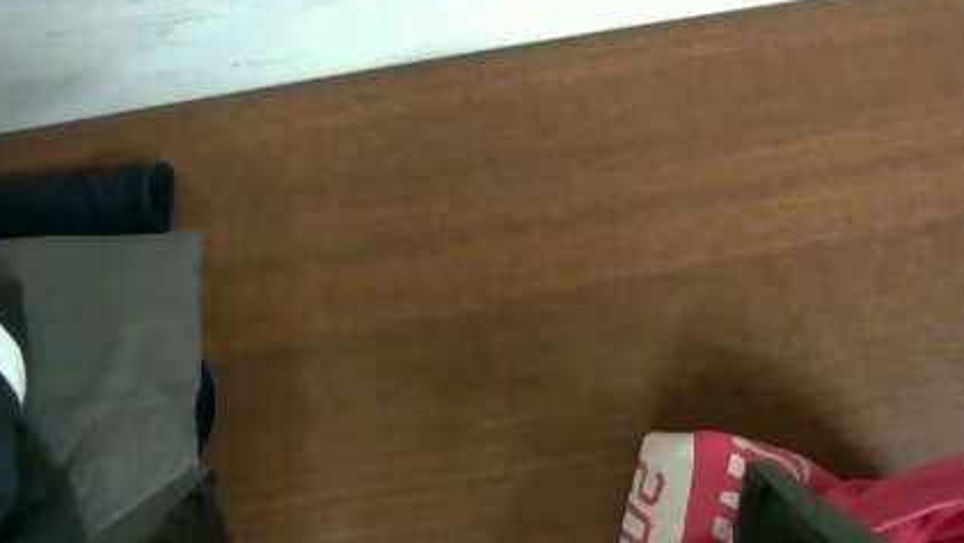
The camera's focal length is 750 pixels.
**Which side should I shove the black garment located at (90, 202) from, right or left, so it slides out of the frame across the closer side edge?**
right

**Viewed in portrait after an anticlockwise quarter-turn, does the grey garment located at (111, 287) lie toward the bottom or top?**
bottom

